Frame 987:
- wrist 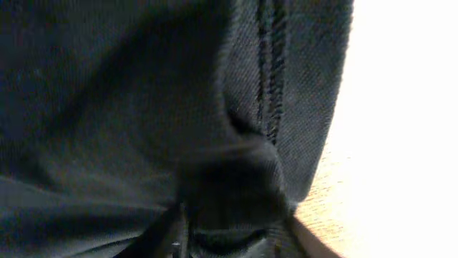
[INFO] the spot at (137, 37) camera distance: 61 mm
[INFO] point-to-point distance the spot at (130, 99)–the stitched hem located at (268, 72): 41 mm
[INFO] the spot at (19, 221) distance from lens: 103 mm
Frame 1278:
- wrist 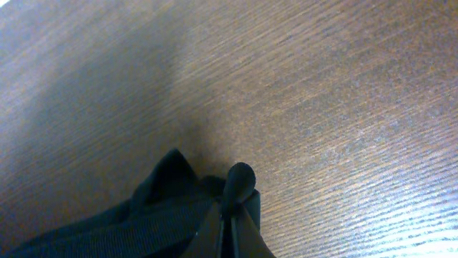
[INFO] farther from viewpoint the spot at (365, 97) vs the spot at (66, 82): the spot at (66, 82)
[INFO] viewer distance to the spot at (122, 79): 227 mm
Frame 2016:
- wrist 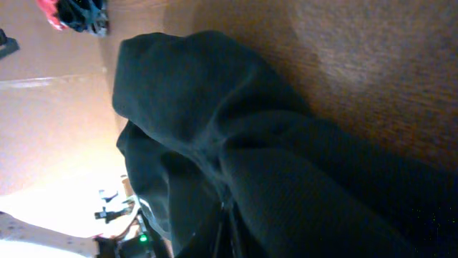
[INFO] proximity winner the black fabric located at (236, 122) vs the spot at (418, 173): the spot at (418, 173)
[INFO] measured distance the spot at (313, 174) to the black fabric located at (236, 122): 39 mm
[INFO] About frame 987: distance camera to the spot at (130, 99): 68 mm
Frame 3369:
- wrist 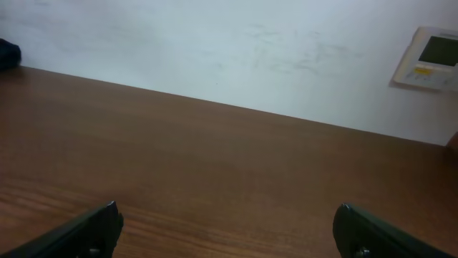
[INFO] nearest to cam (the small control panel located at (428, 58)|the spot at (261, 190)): the spot at (261, 190)
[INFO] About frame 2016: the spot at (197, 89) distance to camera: 115 mm
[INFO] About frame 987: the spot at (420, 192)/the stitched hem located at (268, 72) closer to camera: the stitched hem located at (268, 72)
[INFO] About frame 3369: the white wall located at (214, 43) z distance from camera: 562 mm
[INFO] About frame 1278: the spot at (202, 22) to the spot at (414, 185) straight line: 207 mm
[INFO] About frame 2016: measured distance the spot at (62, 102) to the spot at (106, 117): 159 mm
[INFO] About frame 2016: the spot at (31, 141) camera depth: 814 mm
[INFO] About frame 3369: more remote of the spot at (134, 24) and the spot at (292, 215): the spot at (134, 24)
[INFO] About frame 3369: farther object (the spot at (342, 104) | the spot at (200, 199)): the spot at (342, 104)
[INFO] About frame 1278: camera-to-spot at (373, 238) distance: 151 mm
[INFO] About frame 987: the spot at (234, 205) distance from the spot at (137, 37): 62 mm
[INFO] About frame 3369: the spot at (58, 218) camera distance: 267 mm
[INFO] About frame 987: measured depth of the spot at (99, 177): 82 mm
